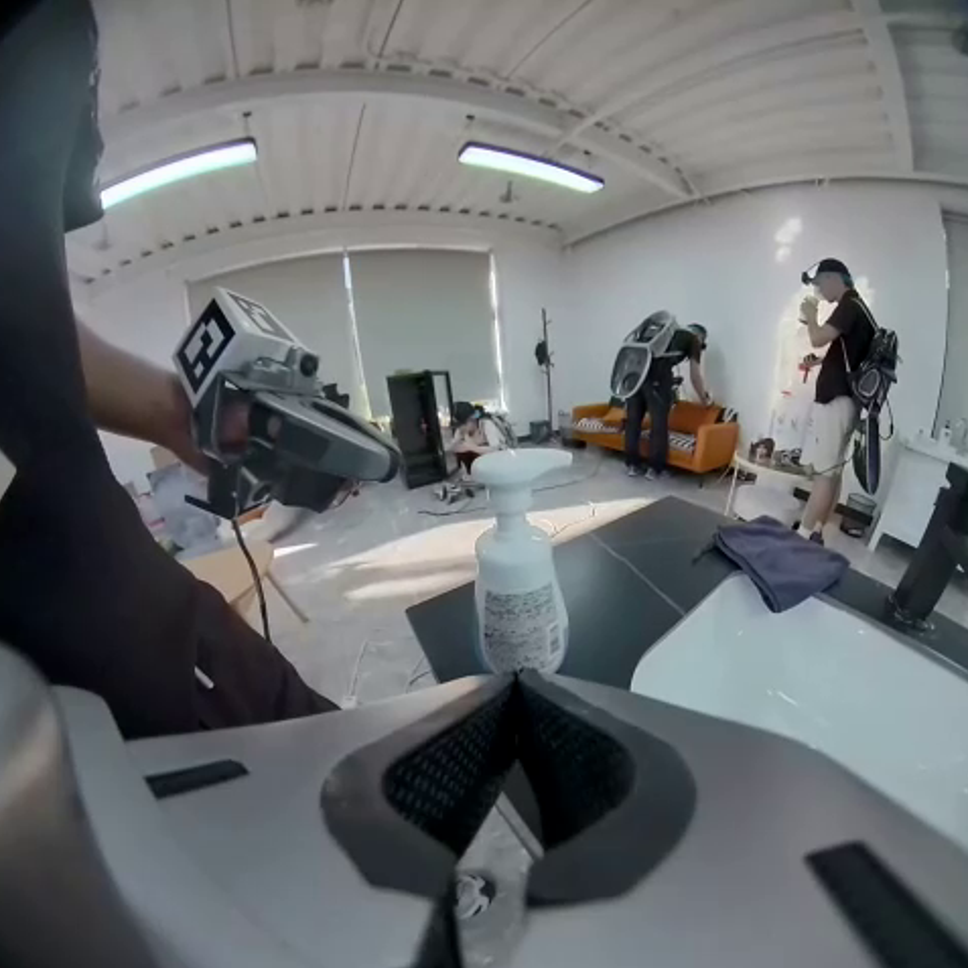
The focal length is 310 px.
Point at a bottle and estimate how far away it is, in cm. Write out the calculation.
Pixel: (520, 565)
Opposite edges: (475, 562), (555, 562)
Span in pixels = 555 - 475 = 80 px
Actual span ≈ 4.6 cm
Distance from the camera = focal length × actual span / span in pixels = 310 × 4.6 / 80 = 17.8 cm
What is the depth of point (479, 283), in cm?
311.2
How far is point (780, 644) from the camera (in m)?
0.239
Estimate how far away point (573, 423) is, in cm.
358.3
